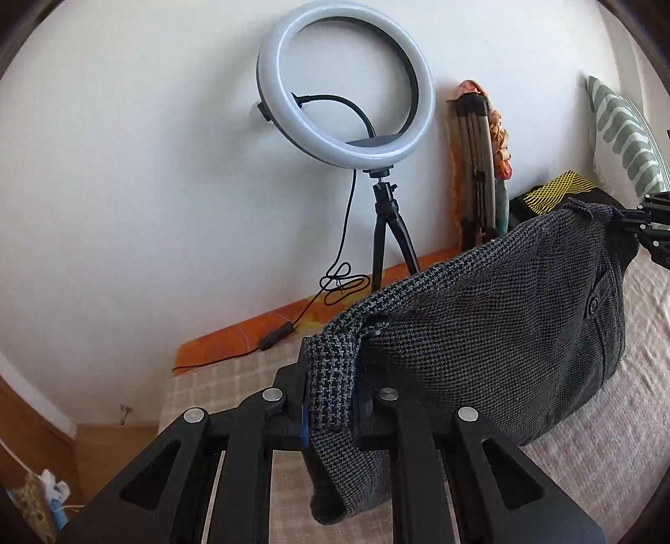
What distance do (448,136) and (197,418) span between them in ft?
1.593

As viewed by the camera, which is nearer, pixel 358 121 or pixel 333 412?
pixel 333 412

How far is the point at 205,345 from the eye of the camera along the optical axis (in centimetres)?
47.4

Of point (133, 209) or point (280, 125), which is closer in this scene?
point (280, 125)

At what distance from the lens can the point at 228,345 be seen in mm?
453

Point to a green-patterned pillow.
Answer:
[624,134]

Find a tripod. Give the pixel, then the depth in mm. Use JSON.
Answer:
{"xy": [385, 208], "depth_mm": 340}

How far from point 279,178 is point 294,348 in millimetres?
265

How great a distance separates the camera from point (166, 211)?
0.354 metres

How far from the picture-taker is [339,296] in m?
0.467

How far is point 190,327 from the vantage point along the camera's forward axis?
0.482 m

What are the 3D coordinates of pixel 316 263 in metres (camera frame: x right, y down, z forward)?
(-0.024, -0.026, 0.457)

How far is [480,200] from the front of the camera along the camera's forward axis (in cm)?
38.8

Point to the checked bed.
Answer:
[606, 439]

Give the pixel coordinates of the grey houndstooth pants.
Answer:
(481,334)

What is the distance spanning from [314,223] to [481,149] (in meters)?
0.312

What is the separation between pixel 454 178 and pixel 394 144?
0.173 metres

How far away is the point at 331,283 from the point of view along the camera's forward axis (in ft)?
1.575

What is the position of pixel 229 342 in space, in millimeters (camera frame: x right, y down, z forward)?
(-195, 125, 459)

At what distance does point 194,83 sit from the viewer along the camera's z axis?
10.12 inches

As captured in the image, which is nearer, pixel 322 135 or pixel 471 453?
pixel 471 453
